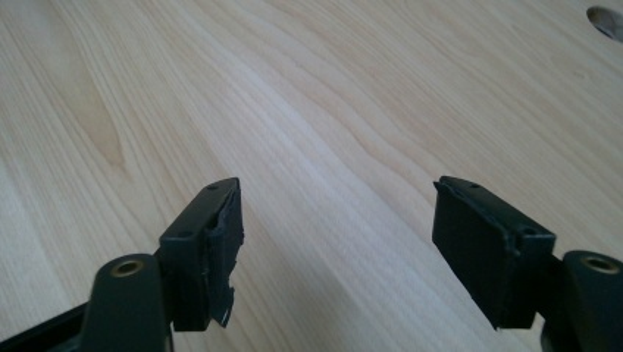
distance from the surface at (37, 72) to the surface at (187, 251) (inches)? Roughly 6.5 inches
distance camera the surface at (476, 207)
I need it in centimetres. Roughly 7.7 centimetres
